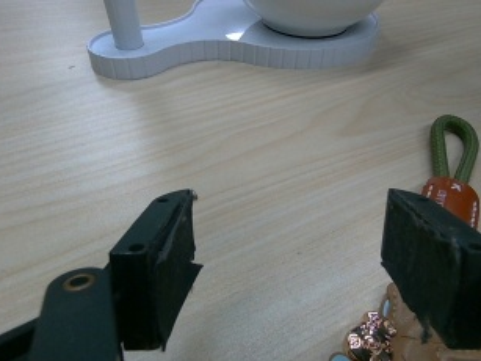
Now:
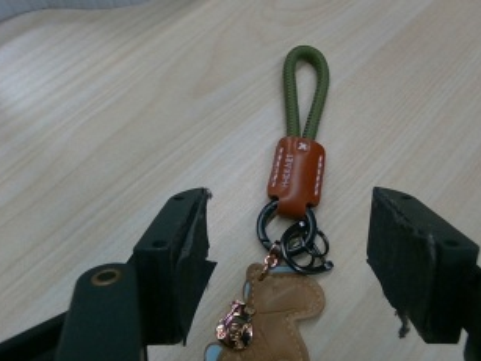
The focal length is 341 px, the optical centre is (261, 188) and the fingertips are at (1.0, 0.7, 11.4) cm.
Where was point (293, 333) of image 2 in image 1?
out of view
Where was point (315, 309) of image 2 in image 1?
[477, 354]
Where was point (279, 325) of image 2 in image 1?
[427, 357]
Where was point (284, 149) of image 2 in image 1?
[434, 187]
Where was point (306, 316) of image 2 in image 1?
[462, 357]
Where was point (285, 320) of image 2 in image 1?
[436, 355]
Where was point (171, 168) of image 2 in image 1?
[313, 182]
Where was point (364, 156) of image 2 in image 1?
out of view
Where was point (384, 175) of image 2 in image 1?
out of view
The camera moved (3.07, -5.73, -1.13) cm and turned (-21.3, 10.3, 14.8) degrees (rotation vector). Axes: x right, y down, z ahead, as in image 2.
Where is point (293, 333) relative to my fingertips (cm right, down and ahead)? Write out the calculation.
Same point in image 1: out of view, so can't triangulate
Depth ≈ 13.4 cm
Right of the camera = (x - centre x) × depth / focal length = (293 - 261) × 13.4 / 341 = 1.3 cm
Down from the camera = (y - centre y) × depth / focal length = (333 - 188) × 13.4 / 341 = 5.7 cm
From the fingertips = (right, down, depth) - fingertips = (1.3, 5.7, 13.4) - (1.0, 0.7, 11.4) = (0.3, 5.0, 2.0) cm
Between the fingers? no
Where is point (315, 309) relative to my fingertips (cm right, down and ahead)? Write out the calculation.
Same point in image 1: (477, 354)
Lens distortion: small
With the camera's turn undone = (477, 354) rotated by (21.3, -10.3, -14.8) degrees = (402, 166)
Disparity in y = 166 - 309 = -143 px
Pixels from centre = 166 - 188 = -22 px
Depth = (focal length × move down - pixels from centre × move ahead) / disparity = (341 × (-5.73) - (-22) × (-1.13)) / (-143) = (-1953.93 - 24.86) / (-143) = -1978.79 / (-143) = 13.8 cm
Right of the camera = (x - centre x) × depth / focal length = (315 - 261) × 13.8 / 341 = 2.2 cm
Down from the camera = (y - centre y) × depth / focal length = (309 - 188) × 13.8 / 341 = 4.9 cm
From the fingertips = (right, down, depth) - fingertips = (2.2, 4.9, 13.8) - (1.0, 0.7, 11.4) = (1.2, 4.2, 2.4) cm
Between the fingers? no
